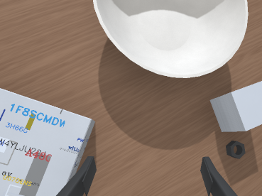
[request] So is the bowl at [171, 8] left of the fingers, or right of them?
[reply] Right
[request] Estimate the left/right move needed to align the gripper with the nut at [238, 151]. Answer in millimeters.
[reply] Right by 113 millimeters
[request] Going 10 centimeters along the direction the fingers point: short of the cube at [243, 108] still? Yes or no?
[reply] No
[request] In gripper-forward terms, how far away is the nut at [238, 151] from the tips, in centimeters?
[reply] About 6 centimeters
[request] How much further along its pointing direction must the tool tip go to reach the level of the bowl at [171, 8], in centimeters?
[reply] About 14 centimeters
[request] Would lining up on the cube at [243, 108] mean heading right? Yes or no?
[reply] Yes
